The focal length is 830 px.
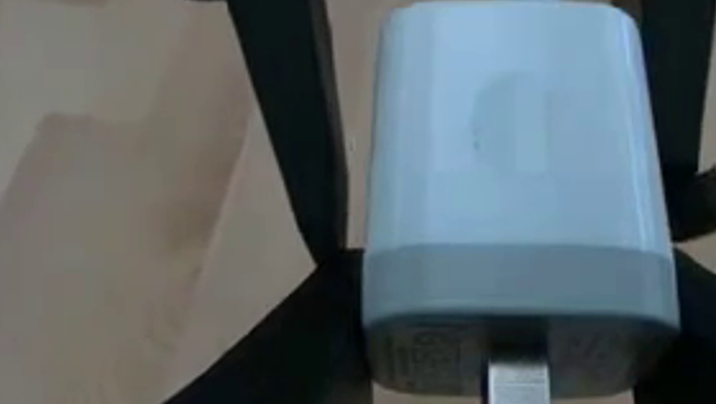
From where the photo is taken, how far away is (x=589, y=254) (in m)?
0.078

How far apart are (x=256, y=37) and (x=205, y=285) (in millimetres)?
213

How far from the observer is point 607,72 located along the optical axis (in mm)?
87

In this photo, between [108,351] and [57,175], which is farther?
[57,175]

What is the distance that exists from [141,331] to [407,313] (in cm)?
23.9

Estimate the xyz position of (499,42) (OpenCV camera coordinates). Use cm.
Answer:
(1.6, -1.8, 9.0)

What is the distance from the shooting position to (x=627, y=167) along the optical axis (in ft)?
0.267

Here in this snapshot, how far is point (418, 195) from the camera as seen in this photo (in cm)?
8.3

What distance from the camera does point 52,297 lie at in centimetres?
30.9

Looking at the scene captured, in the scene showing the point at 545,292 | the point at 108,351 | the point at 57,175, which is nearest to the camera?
the point at 545,292

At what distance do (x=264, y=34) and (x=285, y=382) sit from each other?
0.052 meters

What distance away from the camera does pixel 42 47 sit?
0.375 meters

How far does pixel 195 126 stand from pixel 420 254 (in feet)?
0.920

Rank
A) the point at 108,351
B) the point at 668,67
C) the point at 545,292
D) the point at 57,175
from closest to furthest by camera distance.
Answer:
the point at 545,292 → the point at 668,67 → the point at 108,351 → the point at 57,175

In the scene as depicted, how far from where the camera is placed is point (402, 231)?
8.2cm

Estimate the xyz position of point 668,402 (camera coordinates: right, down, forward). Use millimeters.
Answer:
(33, 21, 86)

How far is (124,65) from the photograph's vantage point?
36.8cm

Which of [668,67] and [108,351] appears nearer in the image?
[668,67]

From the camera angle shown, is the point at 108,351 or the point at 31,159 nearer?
the point at 108,351

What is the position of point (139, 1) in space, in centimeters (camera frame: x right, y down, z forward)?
(-10.1, -9.4, 38.7)

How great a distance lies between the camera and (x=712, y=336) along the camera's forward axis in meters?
0.078

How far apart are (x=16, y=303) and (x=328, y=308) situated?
0.253m
